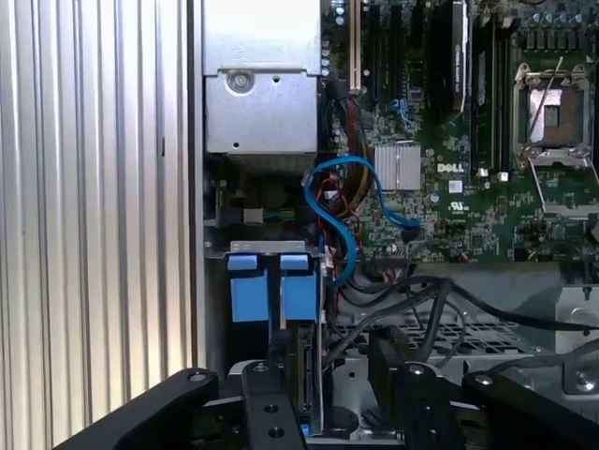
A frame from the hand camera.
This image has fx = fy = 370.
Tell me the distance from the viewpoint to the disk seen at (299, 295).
0.220 m

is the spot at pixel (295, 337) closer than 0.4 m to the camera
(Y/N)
Y

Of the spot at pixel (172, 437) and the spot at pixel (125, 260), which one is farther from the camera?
The spot at pixel (125, 260)

